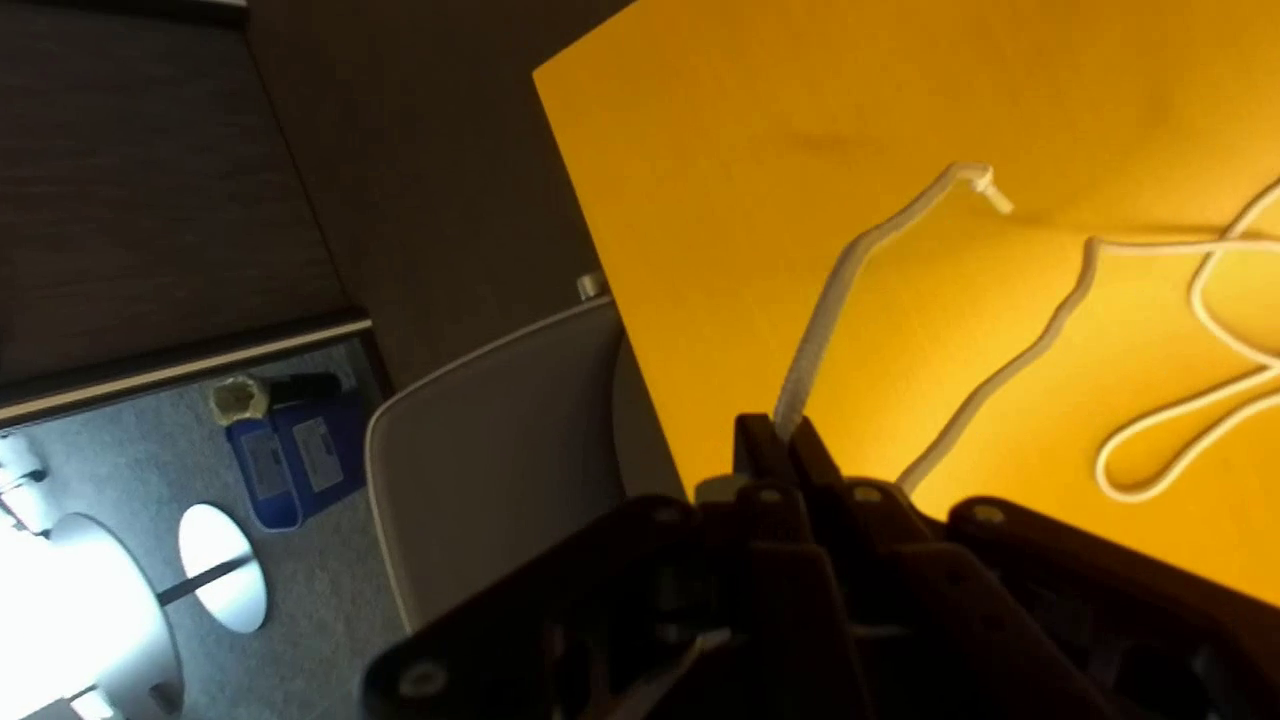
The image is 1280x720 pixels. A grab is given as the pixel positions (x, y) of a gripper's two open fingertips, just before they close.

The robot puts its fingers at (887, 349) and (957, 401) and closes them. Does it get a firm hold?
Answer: No

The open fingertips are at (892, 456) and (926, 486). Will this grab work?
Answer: Yes

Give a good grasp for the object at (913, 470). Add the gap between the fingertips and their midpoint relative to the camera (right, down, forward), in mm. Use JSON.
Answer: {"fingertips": [[936, 408], [979, 439]], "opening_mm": 36, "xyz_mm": [222, 42, 518]}

